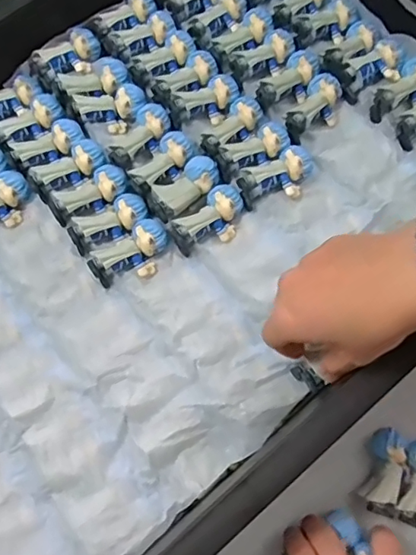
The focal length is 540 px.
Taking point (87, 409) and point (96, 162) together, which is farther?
point (96, 162)

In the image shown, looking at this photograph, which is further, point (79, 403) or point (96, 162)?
point (96, 162)

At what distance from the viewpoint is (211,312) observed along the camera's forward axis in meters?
0.400

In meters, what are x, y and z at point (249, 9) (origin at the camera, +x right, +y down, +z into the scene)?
(0.036, -0.234, 0.465)

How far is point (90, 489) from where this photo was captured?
37.0 centimetres

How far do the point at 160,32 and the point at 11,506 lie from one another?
38.8 centimetres

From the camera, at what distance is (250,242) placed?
0.414m

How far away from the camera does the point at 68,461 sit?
37.2cm

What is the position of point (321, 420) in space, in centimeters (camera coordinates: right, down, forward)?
(6.6, 8.3, 31.4)

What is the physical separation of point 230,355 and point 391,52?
0.279m

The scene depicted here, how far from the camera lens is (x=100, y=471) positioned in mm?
374

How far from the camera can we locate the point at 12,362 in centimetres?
39.6

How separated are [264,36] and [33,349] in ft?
1.043

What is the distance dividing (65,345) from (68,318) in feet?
0.076

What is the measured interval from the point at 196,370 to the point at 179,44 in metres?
0.271

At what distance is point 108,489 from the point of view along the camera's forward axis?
371mm

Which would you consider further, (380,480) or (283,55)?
(283,55)

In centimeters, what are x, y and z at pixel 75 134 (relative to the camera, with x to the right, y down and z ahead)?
(-10.6, -11.5, 43.0)

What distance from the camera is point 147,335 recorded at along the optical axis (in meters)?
0.399

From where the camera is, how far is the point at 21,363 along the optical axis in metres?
0.396

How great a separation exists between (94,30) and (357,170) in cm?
25.5
